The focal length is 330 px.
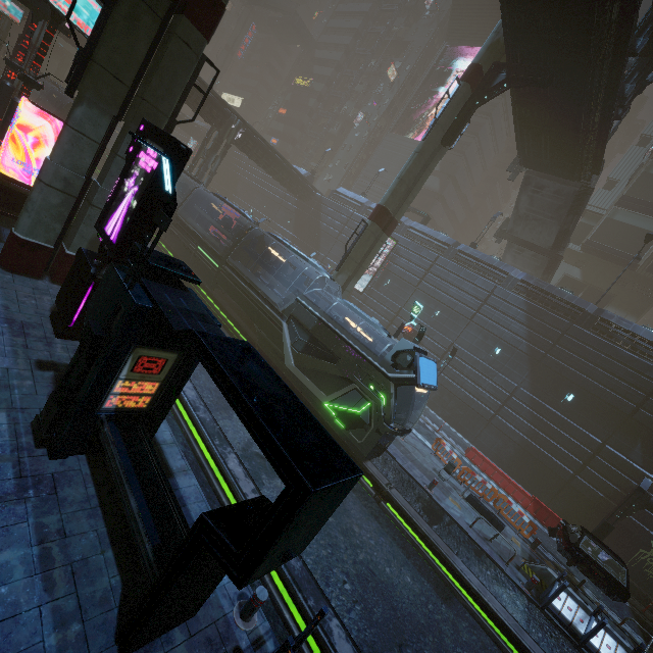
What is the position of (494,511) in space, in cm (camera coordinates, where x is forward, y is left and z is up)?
(1647, -847, -934)

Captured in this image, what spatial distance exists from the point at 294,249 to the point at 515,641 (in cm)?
1825

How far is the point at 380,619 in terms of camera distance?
8391 millimetres

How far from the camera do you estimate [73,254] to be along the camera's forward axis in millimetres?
10766

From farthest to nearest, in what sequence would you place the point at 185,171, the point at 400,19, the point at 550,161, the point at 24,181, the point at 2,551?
the point at 400,19 > the point at 185,171 > the point at 550,161 > the point at 24,181 > the point at 2,551

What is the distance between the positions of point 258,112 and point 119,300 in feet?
300

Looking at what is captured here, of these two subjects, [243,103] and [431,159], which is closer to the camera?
[431,159]

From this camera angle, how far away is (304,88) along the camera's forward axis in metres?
62.8

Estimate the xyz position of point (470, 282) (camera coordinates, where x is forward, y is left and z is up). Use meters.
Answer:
(28.97, -12.81, 3.94)

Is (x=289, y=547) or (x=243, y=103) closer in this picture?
(x=289, y=547)

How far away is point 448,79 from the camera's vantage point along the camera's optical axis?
61938 millimetres

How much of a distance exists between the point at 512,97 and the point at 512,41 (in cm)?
381

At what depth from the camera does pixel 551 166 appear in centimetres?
2366

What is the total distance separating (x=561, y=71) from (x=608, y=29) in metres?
2.64

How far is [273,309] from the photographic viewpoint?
56.0ft

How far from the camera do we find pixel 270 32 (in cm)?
6806

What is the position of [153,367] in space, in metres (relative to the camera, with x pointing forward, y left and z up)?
(6.39, 3.38, -0.81)

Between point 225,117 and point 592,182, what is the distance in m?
31.0

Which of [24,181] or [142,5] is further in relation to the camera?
[24,181]

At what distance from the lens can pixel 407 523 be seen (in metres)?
12.4

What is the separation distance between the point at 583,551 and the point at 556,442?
42.2 feet

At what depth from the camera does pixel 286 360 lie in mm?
15961

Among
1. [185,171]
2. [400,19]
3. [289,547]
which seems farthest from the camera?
[400,19]
